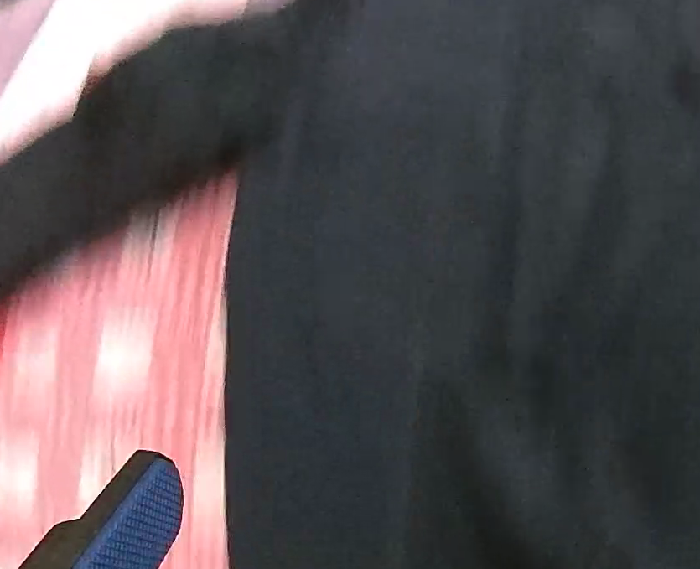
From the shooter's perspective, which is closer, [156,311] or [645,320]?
[645,320]

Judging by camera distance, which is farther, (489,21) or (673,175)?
(489,21)

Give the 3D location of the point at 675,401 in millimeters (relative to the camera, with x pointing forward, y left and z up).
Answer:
(184, -119, -45)

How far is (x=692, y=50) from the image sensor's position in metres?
0.250

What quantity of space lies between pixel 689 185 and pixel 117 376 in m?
0.311

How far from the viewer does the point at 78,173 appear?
382mm

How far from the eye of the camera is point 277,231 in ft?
0.963

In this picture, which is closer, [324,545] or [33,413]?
[324,545]

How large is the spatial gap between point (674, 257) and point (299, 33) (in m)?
0.306

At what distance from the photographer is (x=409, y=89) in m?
0.319

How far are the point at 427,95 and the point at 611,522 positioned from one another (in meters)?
0.242

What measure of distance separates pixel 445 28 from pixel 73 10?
0.540 metres

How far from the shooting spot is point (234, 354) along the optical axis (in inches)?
10.46

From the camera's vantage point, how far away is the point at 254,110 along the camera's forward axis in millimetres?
359

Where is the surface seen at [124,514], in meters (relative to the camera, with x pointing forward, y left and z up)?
(0.092, 0.042, -0.041)

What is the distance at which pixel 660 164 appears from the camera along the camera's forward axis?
0.227 meters

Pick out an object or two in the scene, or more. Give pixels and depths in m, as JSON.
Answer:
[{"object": "large dark navy jacket", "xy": [615, 242], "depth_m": 0.221}, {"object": "pink patterned bedspread", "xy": [96, 385], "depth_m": 0.307}]

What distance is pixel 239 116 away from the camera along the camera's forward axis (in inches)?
14.15
